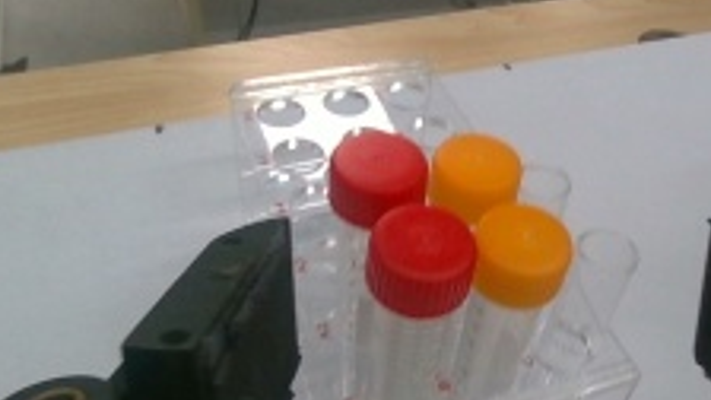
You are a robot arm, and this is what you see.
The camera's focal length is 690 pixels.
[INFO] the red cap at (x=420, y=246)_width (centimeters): 1.9
